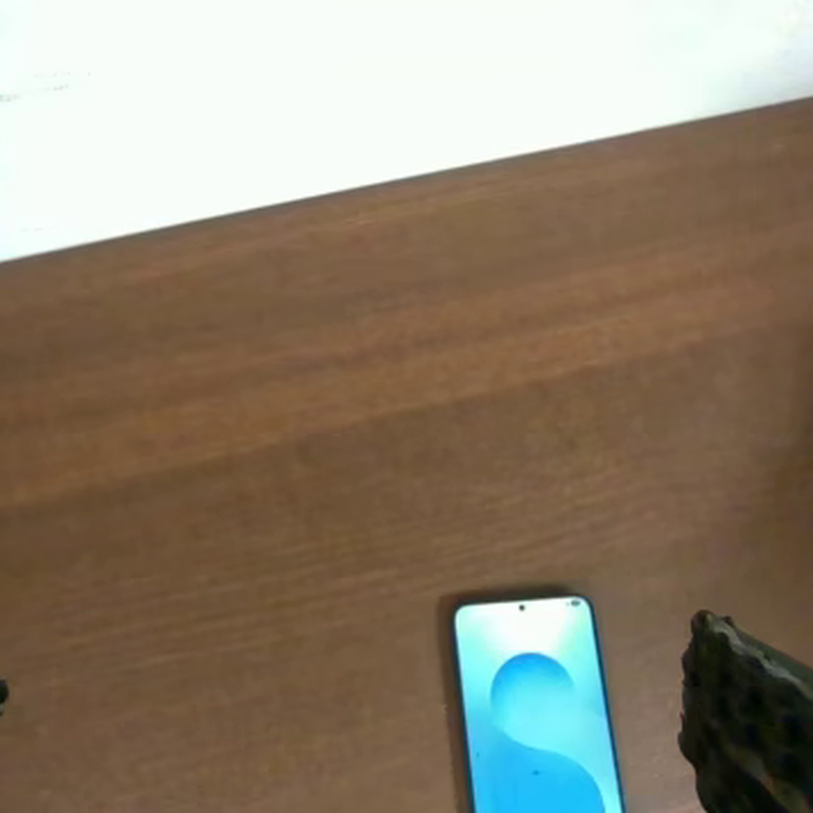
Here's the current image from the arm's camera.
Taken left-right from the claw, the phone is located 97 millimeters right.
Looking down the gripper's axis, the fingertips are behind the phone by 215 millimeters.
